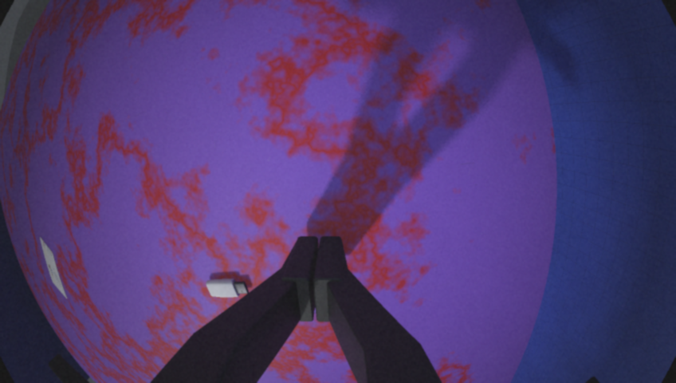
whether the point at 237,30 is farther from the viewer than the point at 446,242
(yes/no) no
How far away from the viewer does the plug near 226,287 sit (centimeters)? 11.8
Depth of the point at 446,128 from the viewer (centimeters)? 10.4
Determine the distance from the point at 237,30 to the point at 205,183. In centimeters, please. 8.2
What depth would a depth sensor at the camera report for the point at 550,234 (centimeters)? 11.8
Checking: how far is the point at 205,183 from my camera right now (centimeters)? 11.0
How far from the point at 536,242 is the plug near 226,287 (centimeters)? 20.3
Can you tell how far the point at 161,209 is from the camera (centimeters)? 11.3
